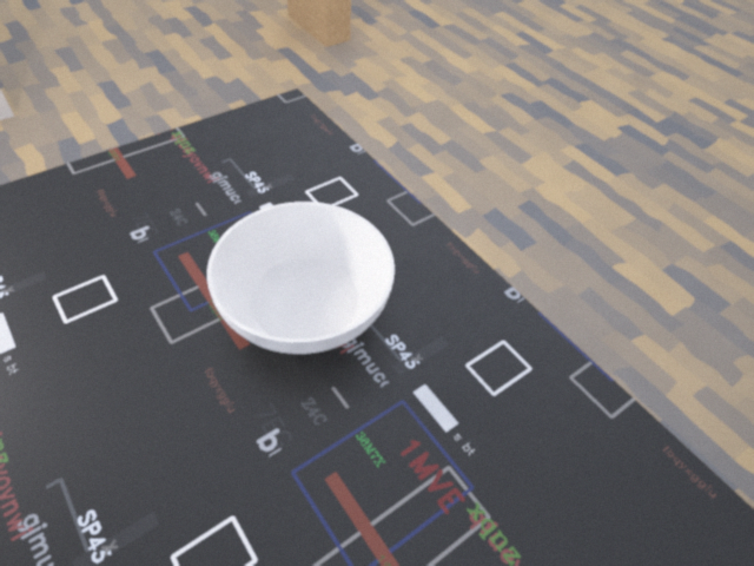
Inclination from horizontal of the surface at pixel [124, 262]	0°
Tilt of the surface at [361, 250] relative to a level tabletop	56°
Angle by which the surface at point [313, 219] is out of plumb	18°
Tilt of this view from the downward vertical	40°
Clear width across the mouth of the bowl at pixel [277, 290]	14.0cm
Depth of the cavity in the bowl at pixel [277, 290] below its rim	4.3cm
